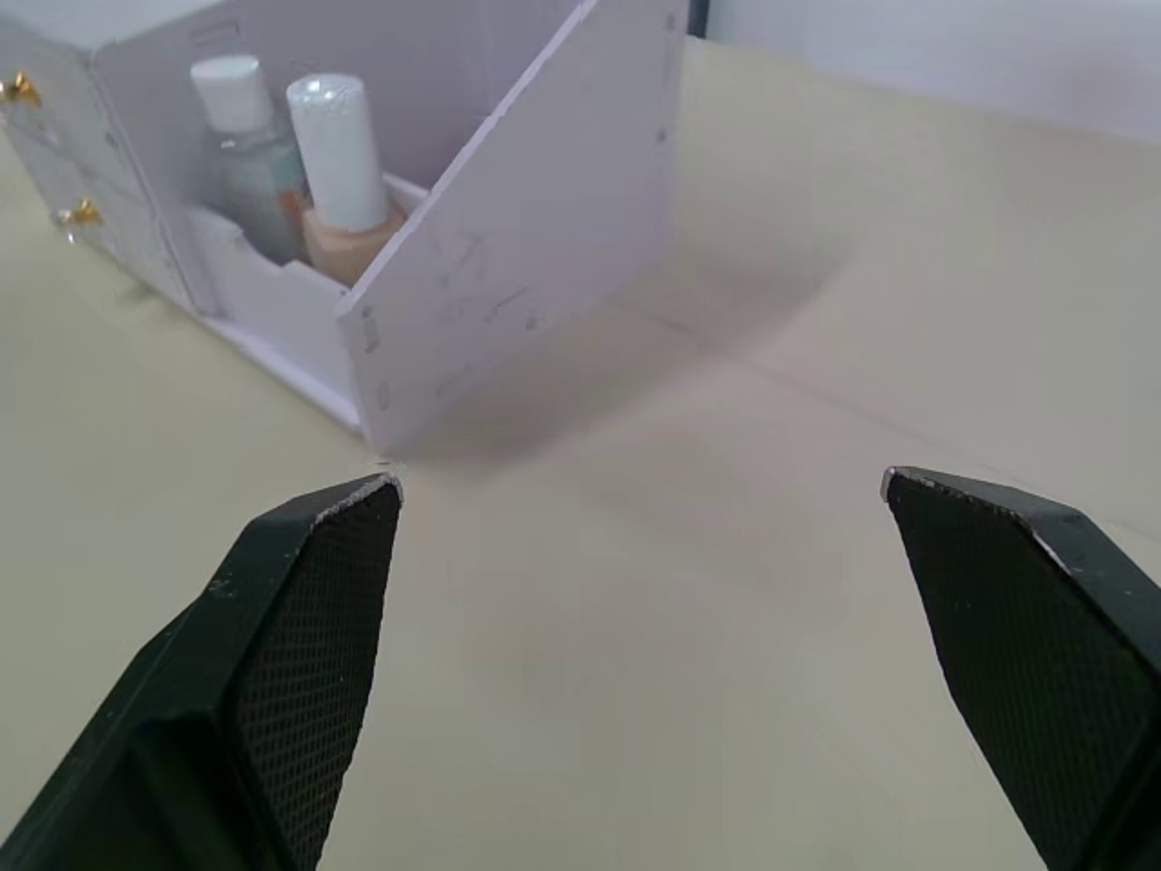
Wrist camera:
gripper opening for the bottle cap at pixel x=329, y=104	0.9 in
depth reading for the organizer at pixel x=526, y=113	9.5 in
